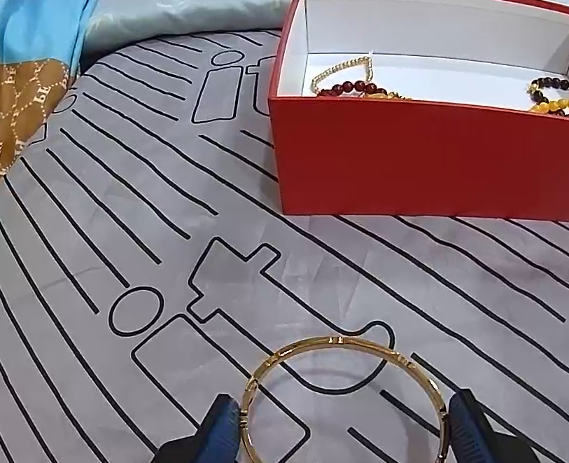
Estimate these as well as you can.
Q1. Work out how far the spot at pixel 287,276 is from the camera's viewpoint.
[A] 7.3 inches
[B] 2.2 inches
[C] 4.0 inches
A1. [A]

Q2. Would the spot at pixel 425,438 be farther from the viewpoint than the spot at pixel 457,316?
[A] No
[B] Yes
A2. [A]

Q3. how far the spot at pixel 425,438 from the spot at pixel 287,276
[A] 14.6 inches
[B] 7.1 inches
[C] 1.7 inches
[D] 3.5 inches
A3. [D]

Q4. Do you think the spot at pixel 544,399 or the spot at pixel 434,308 is closer to the camera?
[A] the spot at pixel 544,399
[B] the spot at pixel 434,308
A4. [A]

Q5. In this picture, how far from the camera is the spot at pixel 501,1?
[A] 42.9 inches
[B] 10.4 inches
[C] 21.1 inches
A5. [B]

Q6. Is the camera more than 31 inches away from the spot at pixel 113,17?
[A] Yes
[B] No
A6. [B]

